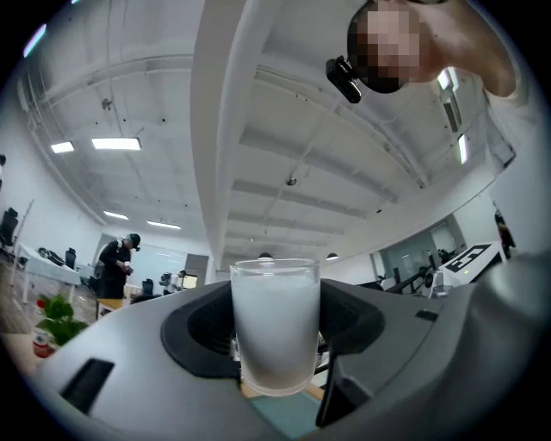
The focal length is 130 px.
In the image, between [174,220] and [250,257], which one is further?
[250,257]

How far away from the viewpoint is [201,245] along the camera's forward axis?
5.253 metres

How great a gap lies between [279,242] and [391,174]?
18.269 feet

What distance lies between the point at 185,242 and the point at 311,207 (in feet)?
17.667

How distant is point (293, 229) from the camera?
18.604ft

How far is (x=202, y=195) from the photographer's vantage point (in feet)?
4.649

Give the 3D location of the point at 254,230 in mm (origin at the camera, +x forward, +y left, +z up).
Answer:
(5820, 933, -535)

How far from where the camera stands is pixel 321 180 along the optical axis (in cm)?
352.1

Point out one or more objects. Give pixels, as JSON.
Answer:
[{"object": "cup", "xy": [275, 323]}]

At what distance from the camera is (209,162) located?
3.371ft

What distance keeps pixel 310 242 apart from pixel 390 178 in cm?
501.5

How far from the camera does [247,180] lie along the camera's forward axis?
11.445ft

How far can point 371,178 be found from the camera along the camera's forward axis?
10.979ft

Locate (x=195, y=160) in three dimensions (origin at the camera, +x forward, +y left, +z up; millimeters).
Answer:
(985, 696, 512)

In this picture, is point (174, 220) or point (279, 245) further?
point (279, 245)

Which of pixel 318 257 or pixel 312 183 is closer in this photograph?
pixel 312 183

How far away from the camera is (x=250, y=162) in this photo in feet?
9.685

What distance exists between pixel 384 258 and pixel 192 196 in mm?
9057
